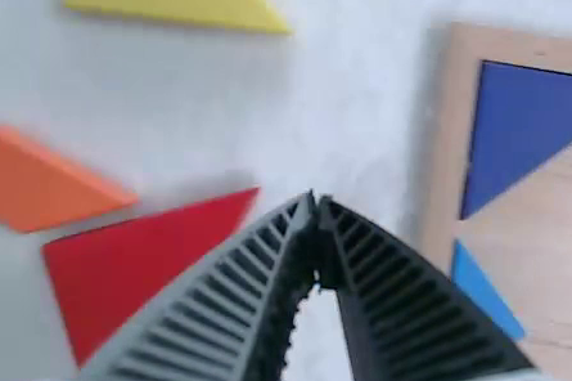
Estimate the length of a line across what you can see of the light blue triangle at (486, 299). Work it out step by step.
Real size ≈ 3.3 cm
Opposite edges: (452, 254), (517, 340)
Size in the image = sqrt((517 - 452)^2 + (340 - 254)^2) = 108 px
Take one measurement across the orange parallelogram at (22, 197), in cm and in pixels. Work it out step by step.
Real size ≈ 2.6 cm
Opposite edges: (8, 226), (48, 147)
Size in the image = sqrt((48 - 8)^2 + (226 - 147)^2) = 89 px
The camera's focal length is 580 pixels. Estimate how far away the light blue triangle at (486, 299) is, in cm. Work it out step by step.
Depth = focal length * real size / size in the image = 580 * 3.3 / 108 = 17.7 cm
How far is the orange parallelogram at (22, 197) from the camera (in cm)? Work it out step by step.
Depth = focal length * real size / size in the image = 580 * 2.6 / 89 = 16.9 cm
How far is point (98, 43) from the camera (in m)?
0.184
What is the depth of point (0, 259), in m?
0.185
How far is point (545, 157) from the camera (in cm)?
17.4
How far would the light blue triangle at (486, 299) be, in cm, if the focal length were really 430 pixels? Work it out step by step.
Depth = focal length * real size / size in the image = 430 * 3.3 / 108 = 13.1 cm
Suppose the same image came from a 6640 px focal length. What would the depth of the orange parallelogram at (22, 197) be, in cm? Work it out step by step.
Depth = focal length * real size / size in the image = 6640 * 2.6 / 89 = 194.0 cm
